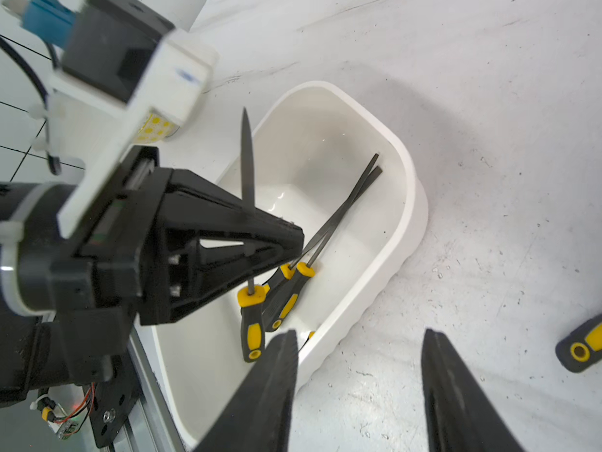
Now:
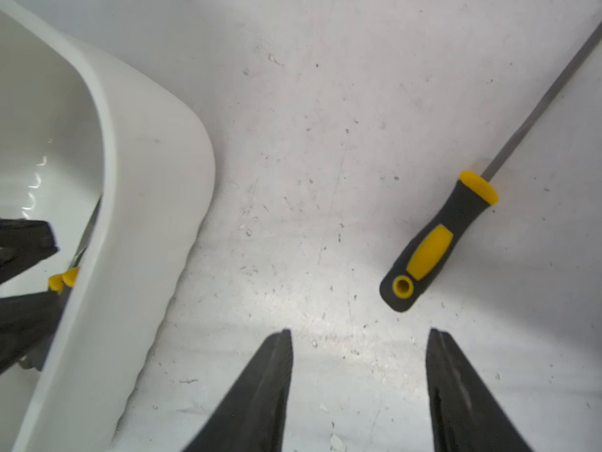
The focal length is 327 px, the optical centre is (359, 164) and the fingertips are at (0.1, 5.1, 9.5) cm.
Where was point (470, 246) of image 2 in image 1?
out of view
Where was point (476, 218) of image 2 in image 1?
out of view
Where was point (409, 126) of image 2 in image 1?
[594, 235]
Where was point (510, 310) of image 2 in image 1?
out of view
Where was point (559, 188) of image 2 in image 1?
out of view
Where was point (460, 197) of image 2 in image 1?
out of view
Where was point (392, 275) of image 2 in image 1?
[569, 340]
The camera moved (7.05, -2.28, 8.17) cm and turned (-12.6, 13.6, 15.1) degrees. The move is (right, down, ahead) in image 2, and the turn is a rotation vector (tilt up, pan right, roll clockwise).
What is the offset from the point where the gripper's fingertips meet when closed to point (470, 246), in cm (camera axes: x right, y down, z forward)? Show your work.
In image 1: out of view, so can't triangulate
Depth ≈ 13.8 cm
Right of the camera ≈ 4.7 cm
Down from the camera ≈ 3.2 cm
From the fingertips = (right, down, depth) − fingertips = (4.7, 3.2, 13.8) − (0.1, 5.1, 9.5) = (4.6, -1.9, 4.3) cm
Would closing now pinch that exact spot? no
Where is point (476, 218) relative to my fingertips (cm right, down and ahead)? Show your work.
In image 1: out of view, so can't triangulate
Depth ≈ 13.0 cm
Right of the camera ≈ 4.6 cm
Down from the camera ≈ 2.0 cm
From the fingertips = (right, down, depth) − fingertips = (4.6, 2.0, 13.0) − (0.1, 5.1, 9.5) = (4.5, -3.1, 3.5) cm
Would closing now pinch that exact spot? no
